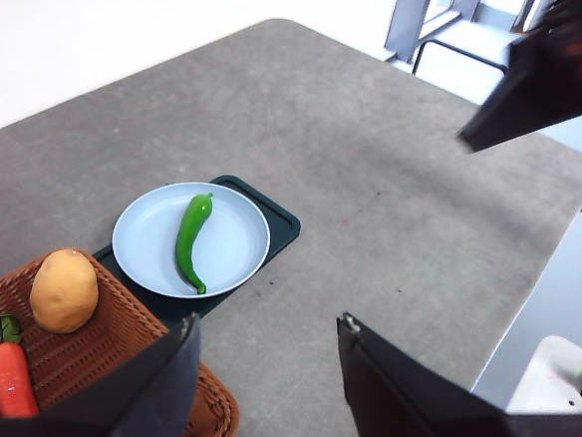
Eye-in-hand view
Vertical TCP aim correction toward the carrot located at [5, 369] (wrist cam): down
the tan potato located at [65, 294] along-axis offset from fingertips: 11.5in
the tan potato located at [65, 294] horizontal side vs hand: left
lateral correction for the carrot located at [5, 369]: 9.9in left
